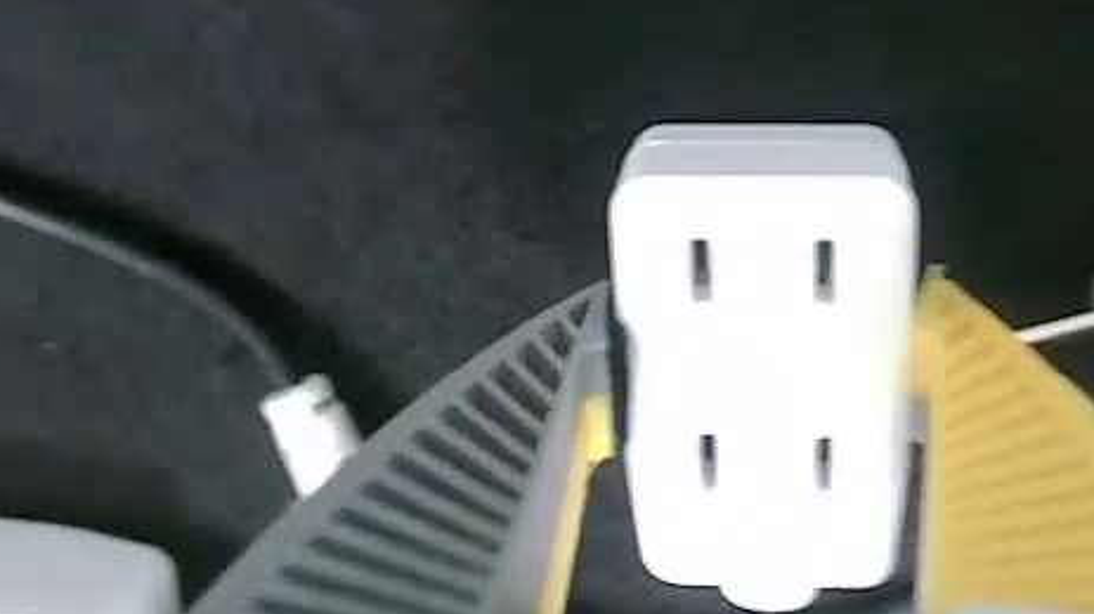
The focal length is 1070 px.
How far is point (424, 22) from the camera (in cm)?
11.8
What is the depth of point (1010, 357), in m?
0.103
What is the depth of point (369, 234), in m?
0.128
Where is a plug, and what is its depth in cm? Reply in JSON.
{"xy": [762, 242], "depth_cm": 10.3}
